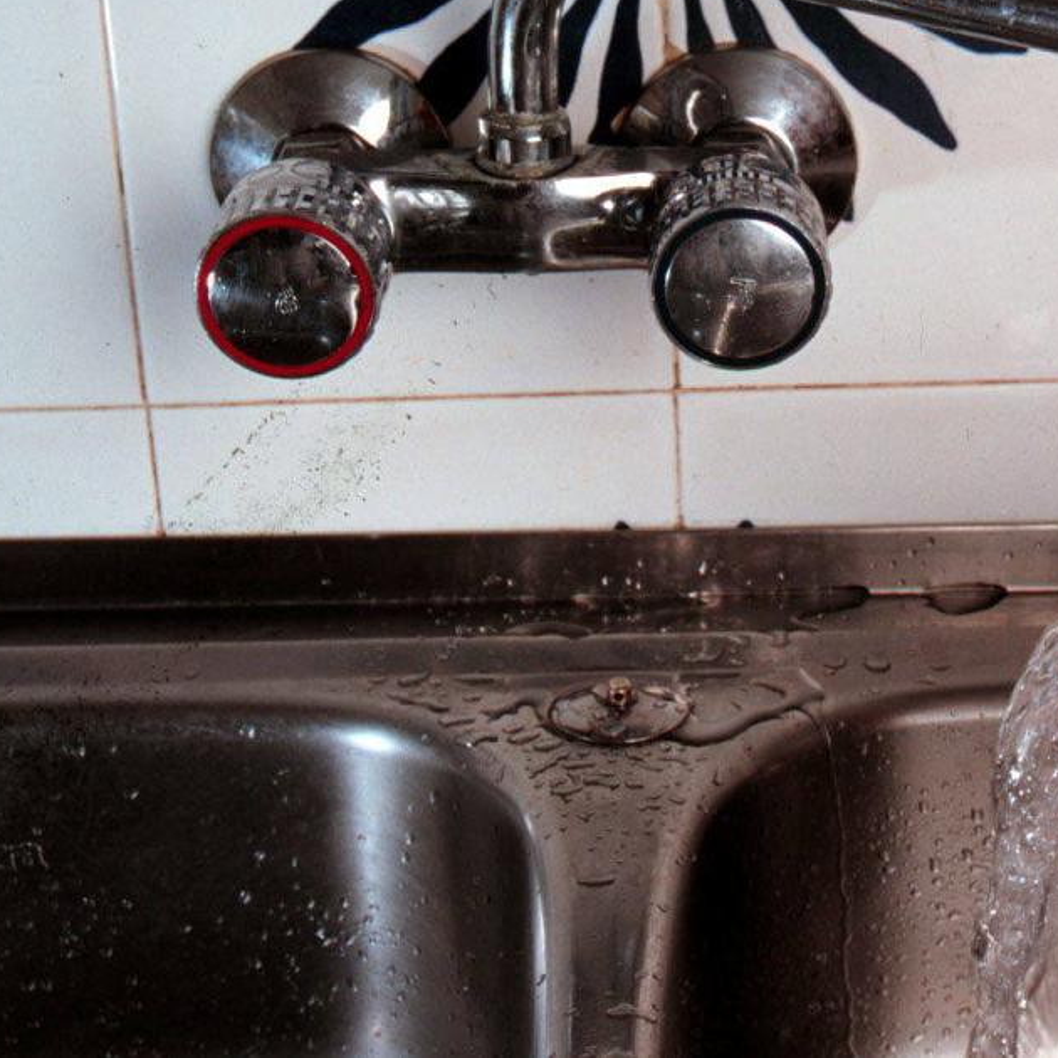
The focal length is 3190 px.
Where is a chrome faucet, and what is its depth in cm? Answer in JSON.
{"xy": [684, 151], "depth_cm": 84.7}
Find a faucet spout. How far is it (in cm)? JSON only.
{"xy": [932, 4], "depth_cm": 73.6}
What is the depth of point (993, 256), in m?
0.905
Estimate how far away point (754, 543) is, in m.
0.934
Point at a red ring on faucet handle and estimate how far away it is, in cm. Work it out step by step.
Location: (294, 227)
Endpoints: (195, 272), (373, 319)
Size in pixels = sqrt((373 - 195)^2 + (319 - 272)^2) = 184 px
Real size: about 4.5 cm
Distance from the camera = focal length * real size / size in pixels = 3190 * 4.5 / 184 = 78.0 cm
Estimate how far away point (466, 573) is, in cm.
93.1
